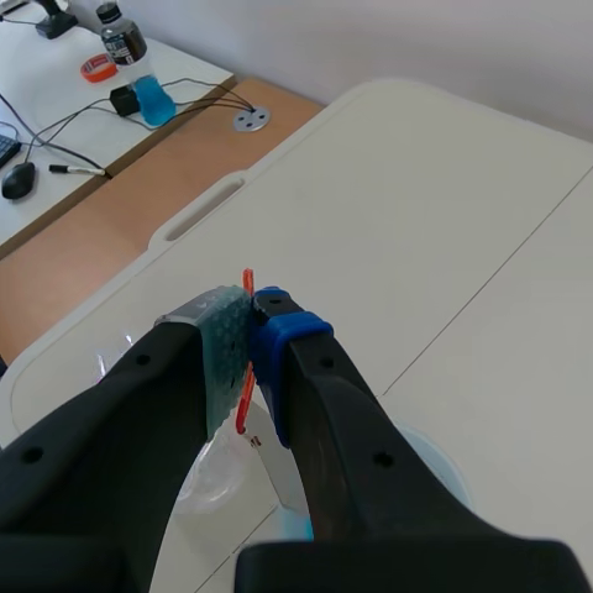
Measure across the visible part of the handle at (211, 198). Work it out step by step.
True size ≈ 13.2 cm
Edges: (150, 248), (245, 171)
Size in the image = √((245 − 150)² + (248 − 171)²) = 122 px
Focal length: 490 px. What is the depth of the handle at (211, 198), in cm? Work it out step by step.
Depth = focal length × true size / size in the image = 490 × 13.2 / 122 = 53.0 cm
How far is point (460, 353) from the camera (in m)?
0.351
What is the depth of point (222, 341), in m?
0.115
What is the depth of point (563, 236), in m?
0.386
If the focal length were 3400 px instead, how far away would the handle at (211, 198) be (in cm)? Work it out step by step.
Depth = focal length × true size / size in the image = 3400 × 13.2 / 122 = 367.9 cm
